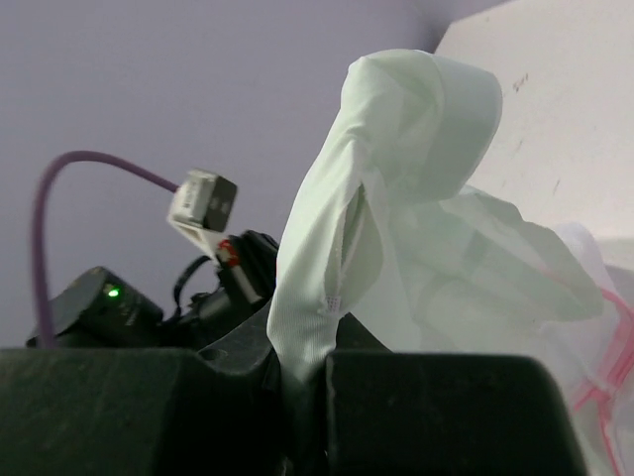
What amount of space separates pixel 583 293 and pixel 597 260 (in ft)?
0.186

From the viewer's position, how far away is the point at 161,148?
61.7cm

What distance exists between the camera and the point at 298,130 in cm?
70.7

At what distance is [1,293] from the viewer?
1.807 feet

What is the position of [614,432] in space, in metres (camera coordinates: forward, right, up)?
(0.271, 0.204, -0.139)

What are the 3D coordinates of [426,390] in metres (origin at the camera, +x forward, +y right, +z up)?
(0.032, 0.008, -0.013)

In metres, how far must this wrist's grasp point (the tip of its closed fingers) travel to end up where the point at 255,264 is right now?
0.130

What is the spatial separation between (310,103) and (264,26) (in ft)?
0.479

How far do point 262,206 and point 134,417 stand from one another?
27.01 inches

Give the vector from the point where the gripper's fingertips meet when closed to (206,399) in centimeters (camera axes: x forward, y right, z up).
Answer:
(-11.0, -0.7, 0.2)

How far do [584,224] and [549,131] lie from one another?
13.8 cm

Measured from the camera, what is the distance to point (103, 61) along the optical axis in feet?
1.826

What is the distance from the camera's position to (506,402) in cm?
3.1

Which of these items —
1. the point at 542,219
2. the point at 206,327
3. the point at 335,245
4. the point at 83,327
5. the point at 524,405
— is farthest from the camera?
the point at 542,219

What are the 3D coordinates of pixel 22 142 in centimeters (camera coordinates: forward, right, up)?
(52.9, -41.6, 12.9)

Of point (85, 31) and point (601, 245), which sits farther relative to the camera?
point (85, 31)

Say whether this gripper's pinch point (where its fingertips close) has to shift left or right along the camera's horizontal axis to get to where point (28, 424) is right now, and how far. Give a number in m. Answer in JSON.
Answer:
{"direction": "left", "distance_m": 0.018}

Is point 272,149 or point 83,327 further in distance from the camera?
point 272,149

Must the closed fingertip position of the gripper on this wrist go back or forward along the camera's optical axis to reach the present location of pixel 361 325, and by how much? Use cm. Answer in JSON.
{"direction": "back", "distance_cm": 5.6}

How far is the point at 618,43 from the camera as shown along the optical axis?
42.1 cm

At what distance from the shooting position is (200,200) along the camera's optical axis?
0.284 meters

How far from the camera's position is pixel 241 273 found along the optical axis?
0.266 m

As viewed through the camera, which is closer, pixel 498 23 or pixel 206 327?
pixel 206 327

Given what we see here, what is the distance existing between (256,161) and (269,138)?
0.047m

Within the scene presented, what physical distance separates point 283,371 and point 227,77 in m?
0.654

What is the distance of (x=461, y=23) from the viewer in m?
0.720

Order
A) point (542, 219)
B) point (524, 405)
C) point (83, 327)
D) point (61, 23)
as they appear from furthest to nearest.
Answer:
1. point (61, 23)
2. point (542, 219)
3. point (83, 327)
4. point (524, 405)
